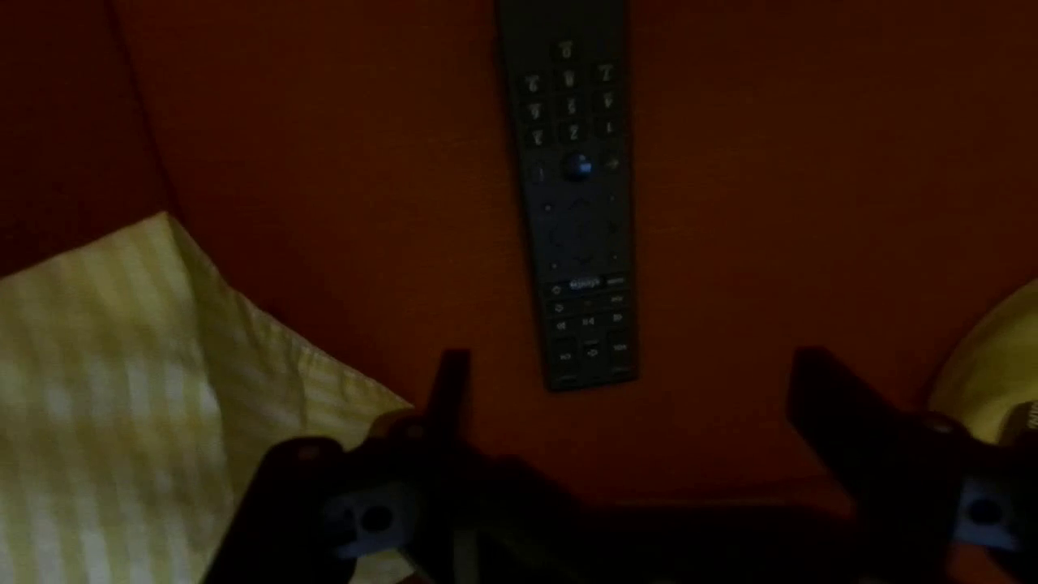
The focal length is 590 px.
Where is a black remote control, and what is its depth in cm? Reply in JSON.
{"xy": [564, 35], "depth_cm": 22.6}
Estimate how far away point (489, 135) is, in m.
0.255
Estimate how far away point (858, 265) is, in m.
0.288
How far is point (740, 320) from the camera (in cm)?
29.8
